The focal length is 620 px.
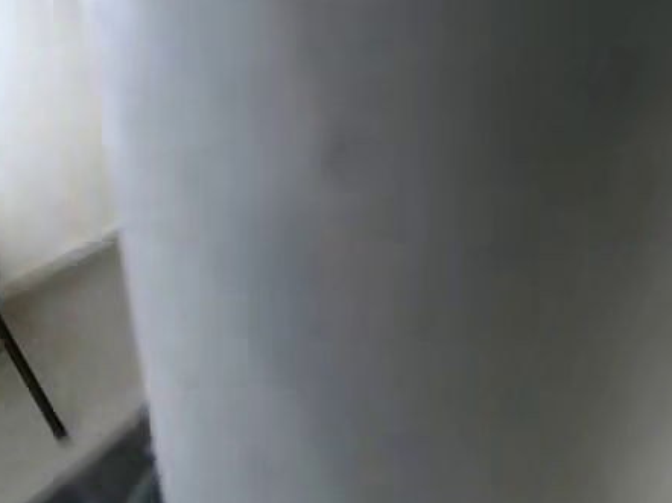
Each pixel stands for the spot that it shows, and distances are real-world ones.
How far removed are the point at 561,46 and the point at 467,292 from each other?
36 mm

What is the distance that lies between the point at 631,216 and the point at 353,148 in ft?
0.13

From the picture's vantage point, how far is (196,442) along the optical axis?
0.202ft

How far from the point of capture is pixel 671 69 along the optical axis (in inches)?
3.11

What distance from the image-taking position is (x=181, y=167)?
0.272 feet

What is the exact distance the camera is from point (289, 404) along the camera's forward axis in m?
0.05

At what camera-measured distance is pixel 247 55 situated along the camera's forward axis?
0.271ft

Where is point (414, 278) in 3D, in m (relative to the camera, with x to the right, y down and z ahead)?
(0.011, 0.004, 0.092)

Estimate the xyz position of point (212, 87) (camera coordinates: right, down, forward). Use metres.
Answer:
(-0.017, -0.023, 0.085)

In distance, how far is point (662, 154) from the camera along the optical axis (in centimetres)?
8.4

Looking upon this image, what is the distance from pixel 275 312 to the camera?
9.2cm

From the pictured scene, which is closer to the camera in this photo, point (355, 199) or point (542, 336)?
point (542, 336)

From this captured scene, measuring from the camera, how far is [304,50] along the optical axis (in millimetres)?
80

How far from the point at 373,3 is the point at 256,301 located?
4.3 cm

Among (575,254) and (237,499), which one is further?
(575,254)

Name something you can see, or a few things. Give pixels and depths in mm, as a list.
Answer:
- leg (417, 218): 87 mm

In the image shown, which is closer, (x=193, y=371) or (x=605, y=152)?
(x=193, y=371)
